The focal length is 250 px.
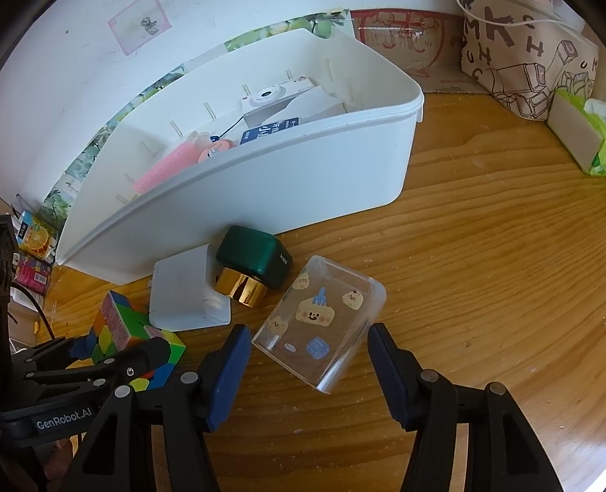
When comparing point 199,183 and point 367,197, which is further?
point 367,197

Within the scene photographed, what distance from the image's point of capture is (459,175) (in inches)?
6.50

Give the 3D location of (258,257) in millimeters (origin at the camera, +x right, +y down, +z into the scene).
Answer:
(-25, 6, 134)

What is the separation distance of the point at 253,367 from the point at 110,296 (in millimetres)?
117

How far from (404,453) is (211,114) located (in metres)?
0.411

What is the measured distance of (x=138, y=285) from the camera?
0.204 meters

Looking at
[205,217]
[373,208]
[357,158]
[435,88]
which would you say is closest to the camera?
[357,158]

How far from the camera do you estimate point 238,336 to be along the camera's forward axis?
0.330 ft

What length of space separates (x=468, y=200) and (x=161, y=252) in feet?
0.781

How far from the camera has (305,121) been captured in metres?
0.211

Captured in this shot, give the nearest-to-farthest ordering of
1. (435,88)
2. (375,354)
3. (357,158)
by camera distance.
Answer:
(375,354), (357,158), (435,88)

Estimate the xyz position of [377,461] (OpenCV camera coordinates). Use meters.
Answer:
(0.042, 0.122, 0.095)

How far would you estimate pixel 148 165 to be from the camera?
0.303 m

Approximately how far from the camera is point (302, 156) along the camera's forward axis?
11.2 centimetres

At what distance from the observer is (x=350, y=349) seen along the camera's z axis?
10.0 cm

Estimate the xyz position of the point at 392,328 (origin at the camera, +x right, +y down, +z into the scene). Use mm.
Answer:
(52, 48, 131)

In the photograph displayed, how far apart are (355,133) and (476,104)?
0.793 feet

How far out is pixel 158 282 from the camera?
0.156 meters

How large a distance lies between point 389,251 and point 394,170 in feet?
0.172

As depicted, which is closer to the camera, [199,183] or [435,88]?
[199,183]

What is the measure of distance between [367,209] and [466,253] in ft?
0.249

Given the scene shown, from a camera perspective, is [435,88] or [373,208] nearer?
[373,208]

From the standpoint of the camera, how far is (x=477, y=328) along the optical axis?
115 mm
